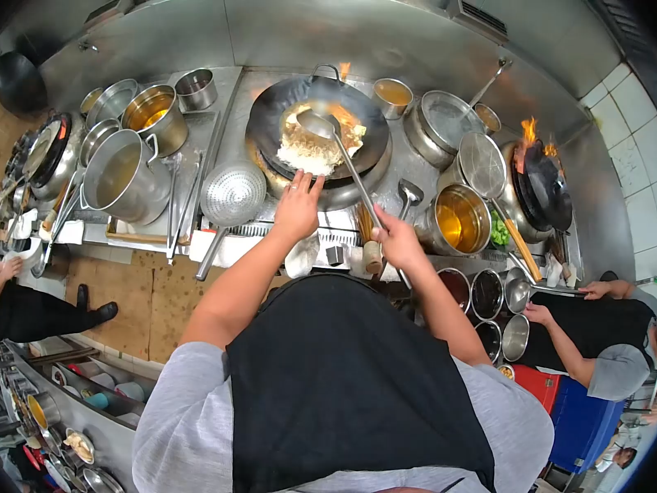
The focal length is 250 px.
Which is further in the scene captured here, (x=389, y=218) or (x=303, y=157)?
(x=303, y=157)

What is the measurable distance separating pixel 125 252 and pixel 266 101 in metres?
1.436

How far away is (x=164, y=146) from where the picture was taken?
2.401 ft

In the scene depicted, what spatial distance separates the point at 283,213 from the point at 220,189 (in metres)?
0.414

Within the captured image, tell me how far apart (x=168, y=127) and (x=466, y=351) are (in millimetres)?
1038

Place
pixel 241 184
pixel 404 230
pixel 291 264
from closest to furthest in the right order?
pixel 404 230 < pixel 291 264 < pixel 241 184

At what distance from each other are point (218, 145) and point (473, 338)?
1013 mm

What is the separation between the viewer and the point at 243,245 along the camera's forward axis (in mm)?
757

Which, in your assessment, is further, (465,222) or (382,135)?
(465,222)

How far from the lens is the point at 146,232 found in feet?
2.364

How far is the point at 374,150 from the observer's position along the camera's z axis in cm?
76.8

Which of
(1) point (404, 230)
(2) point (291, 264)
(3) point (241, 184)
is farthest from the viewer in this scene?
(3) point (241, 184)

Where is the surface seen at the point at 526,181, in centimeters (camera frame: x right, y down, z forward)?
(94.7, -30.4, 90.3)

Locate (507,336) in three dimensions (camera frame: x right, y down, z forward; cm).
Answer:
(76.1, 38.0, 81.9)

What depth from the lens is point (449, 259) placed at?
86.9 centimetres

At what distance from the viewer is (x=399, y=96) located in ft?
2.984

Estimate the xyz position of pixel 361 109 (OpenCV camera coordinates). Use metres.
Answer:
(0.122, -0.484, 0.802)

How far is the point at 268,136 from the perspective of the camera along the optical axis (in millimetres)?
733

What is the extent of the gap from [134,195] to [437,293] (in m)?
0.820

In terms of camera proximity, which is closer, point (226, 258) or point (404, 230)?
point (404, 230)

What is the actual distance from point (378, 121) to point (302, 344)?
75.4 centimetres

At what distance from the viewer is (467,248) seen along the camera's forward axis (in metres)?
0.849

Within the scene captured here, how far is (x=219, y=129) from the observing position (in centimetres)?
84.0
